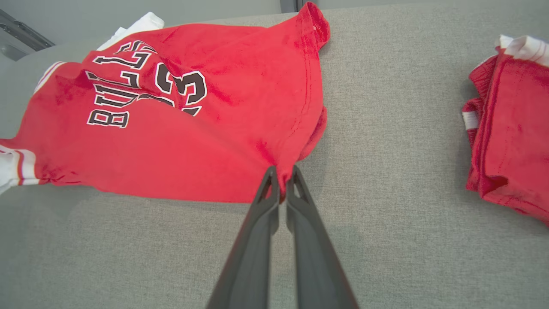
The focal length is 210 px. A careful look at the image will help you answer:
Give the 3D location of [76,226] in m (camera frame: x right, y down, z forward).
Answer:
(-0.242, 0.090, 0.251)

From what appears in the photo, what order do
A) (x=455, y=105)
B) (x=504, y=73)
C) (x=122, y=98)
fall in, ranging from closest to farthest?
(x=504, y=73) < (x=455, y=105) < (x=122, y=98)

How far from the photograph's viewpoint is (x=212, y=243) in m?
0.219

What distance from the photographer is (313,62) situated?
23.9 centimetres

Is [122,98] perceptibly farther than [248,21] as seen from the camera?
No

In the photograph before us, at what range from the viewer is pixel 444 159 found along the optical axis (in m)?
0.207

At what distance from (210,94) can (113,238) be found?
0.660ft

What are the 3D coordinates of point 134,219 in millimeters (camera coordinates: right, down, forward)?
(-160, 75, 240)

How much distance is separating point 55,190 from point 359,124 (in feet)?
1.291

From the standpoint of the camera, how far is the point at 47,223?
0.261 m

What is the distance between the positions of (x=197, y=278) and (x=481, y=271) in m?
0.266

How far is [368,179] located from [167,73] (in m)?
0.263

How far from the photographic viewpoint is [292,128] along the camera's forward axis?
206mm

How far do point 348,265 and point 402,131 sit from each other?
5.75 inches

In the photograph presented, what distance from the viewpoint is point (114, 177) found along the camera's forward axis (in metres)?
0.228

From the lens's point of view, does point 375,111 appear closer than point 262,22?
Yes

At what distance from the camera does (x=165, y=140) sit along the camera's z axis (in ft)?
0.710

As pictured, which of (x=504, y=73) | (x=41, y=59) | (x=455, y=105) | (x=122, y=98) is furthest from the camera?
(x=41, y=59)

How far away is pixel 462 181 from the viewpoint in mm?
199

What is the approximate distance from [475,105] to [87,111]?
17.20 inches

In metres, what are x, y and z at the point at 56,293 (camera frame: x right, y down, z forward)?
(-0.265, 0.170, 0.240)

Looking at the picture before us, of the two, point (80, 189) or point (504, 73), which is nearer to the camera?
point (504, 73)

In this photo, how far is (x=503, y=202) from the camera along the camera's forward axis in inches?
6.18
